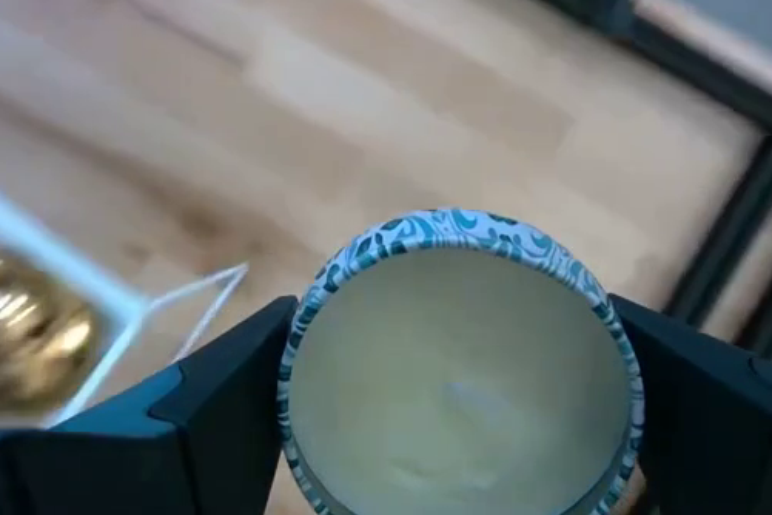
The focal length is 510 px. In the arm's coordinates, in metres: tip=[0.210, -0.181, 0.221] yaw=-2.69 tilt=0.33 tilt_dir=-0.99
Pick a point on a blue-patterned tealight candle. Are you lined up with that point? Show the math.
Blue-patterned tealight candle: at (461, 372)
Going straight down, the gripper lands at: (457, 325)
Gap right in the image ≈ 0.000 m
Gap up in the image ≈ -0.003 m
Image right, in the arm's axes = (cos(yaw), sin(yaw)) = (cos(-2.69), sin(-2.69)) = (-0.900, -0.436)
Image up, in the arm's axes = (-sin(yaw), cos(yaw)) = (0.436, -0.900)
Move = gap right × image right + gap up × image up = 0.000 × (-0.900, -0.436) + (-0.003) × (0.436, -0.900) = (-0.001, 0.003) m
Goal = tip + move = (0.210, -0.181) + (-0.001, 0.003) = (0.209, -0.178) m
Distance to move = √((-0.001)² + 0.003²) = 0.003 m
Lined up (within 0.02 m)? 0.003 < 0.02, so yes
